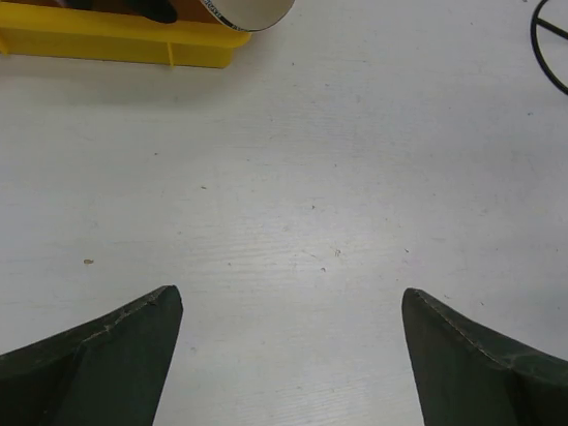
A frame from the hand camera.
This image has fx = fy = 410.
### Tell me the sideways distance I'd have to cover to line up with the yellow tray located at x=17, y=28. Tell me briefly.
Close to 19.4 cm to the left.

### Would moving the gripper 11 cm in its pointing direction leave it still before the yellow tray? Answer yes or no.
Yes.

